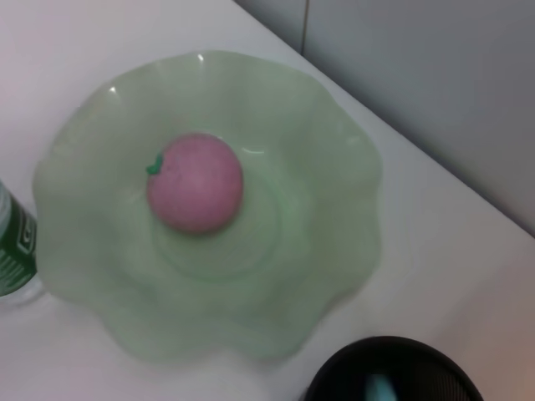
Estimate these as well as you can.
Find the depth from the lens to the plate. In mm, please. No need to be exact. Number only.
348
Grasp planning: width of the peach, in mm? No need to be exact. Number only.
62
